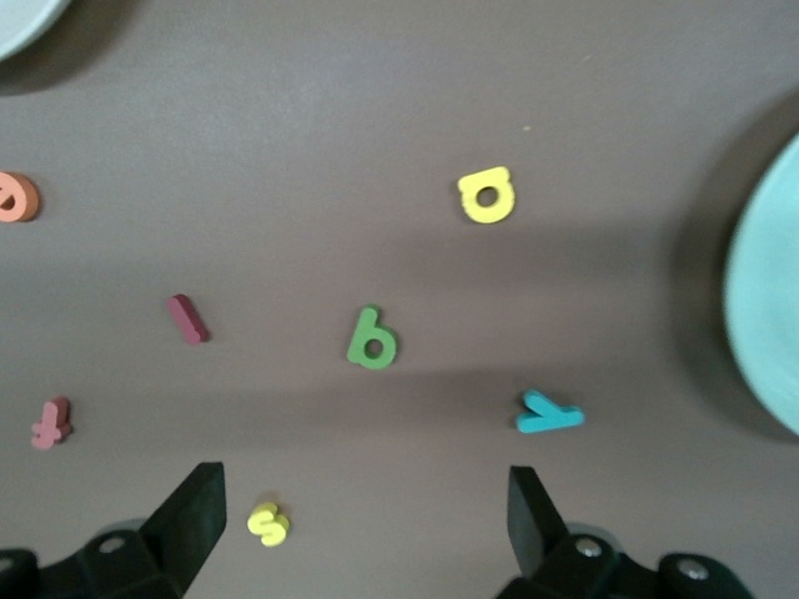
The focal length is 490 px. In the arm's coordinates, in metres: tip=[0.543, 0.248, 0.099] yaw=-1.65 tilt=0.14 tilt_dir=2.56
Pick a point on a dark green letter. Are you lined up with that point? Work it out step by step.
Dark green letter: pixel (372, 338)
Where the gripper would land: (394, 363)
Offset right in the image ~ -0.010 m
Offset up in the image ~ 0.016 m
Image right, in the arm's axes = (cos(yaw), sin(yaw)) = (cos(-1.65), sin(-1.65)) = (-0.079, -0.997)
Image up, in the arm's axes = (-sin(yaw), cos(yaw)) = (0.997, -0.079)
Move = offset right * image right + offset up * image up = -0.010 * (-0.079, -0.997) + 0.016 * (0.997, -0.079) = (0.017, 0.009) m
Target = tip + move = (0.543, 0.248) + (0.017, 0.009) = (0.560, 0.257) m
Length of the move = sqrt(0.017**2 + 0.009**2) = 0.019 m
Lined up (within 0.02 m)? 0.019 < 0.02, so yes
